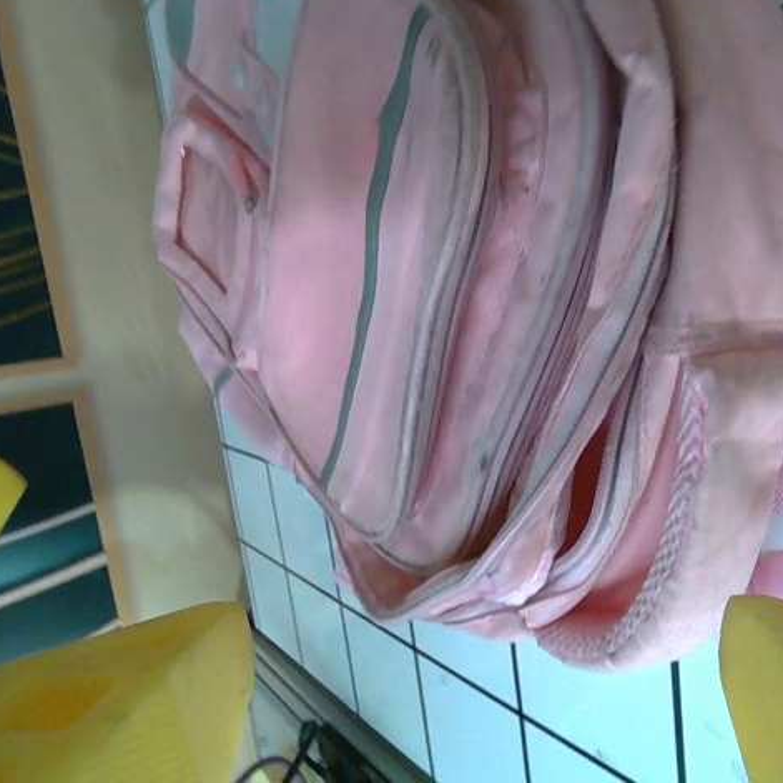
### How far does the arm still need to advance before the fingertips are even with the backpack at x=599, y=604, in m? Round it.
0.09

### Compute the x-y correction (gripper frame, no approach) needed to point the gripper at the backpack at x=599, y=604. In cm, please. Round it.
right by 4, down by 8

